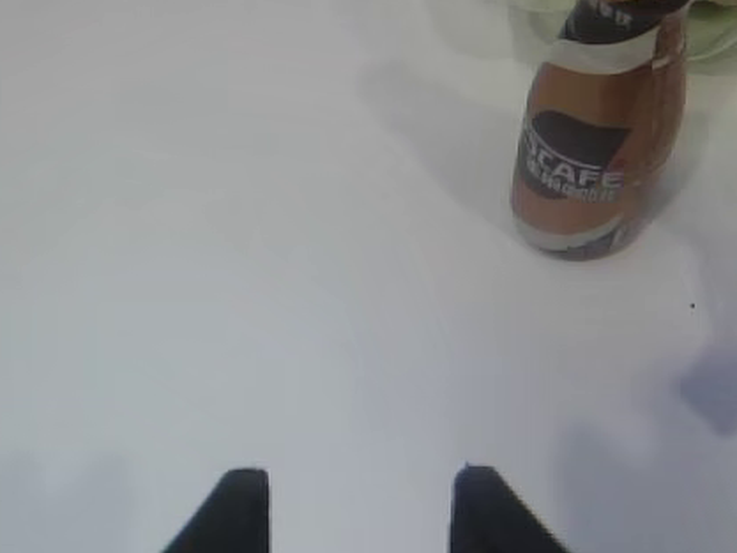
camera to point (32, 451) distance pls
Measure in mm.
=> 357 mm
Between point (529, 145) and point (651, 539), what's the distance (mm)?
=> 157 mm
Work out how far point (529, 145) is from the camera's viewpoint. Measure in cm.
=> 34.8 cm
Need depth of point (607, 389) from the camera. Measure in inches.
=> 14.1 in
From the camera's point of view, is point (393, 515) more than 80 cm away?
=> Nope
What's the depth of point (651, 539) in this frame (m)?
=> 0.327 m
